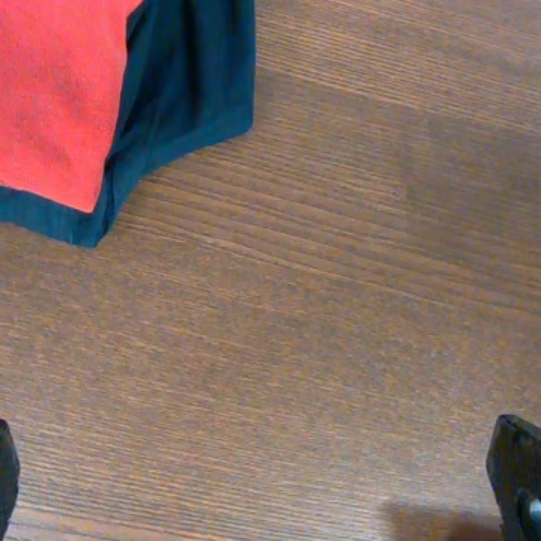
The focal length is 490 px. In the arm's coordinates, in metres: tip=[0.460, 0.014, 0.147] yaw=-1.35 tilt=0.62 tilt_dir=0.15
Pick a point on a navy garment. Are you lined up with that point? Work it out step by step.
Navy garment: pixel (190, 66)
Spot straight below the gripper: (239, 385)
Error right in the image ≈ -0.028 m
Error up in the image ≈ 0.162 m
Image right, in the arm's axes = (cos(yaw), sin(yaw)) = (cos(-1.35), sin(-1.35)) = (0.219, -0.976)
Image up, in the arm's axes = (-sin(yaw), cos(yaw)) = (0.976, 0.219)
Move = error right · image right + error up · image up = -0.028 · (0.219, -0.976) + 0.162 · (0.976, 0.219) = (0.152, 0.063) m
Target = tip + move = (0.460, 0.014) + (0.152, 0.063) = (0.612, 0.077) m
Length of the move = √(0.152² + 0.063²) = 0.165 m
Lined up (within 0.02 m)? 0.165 ≥ 0.02, so no
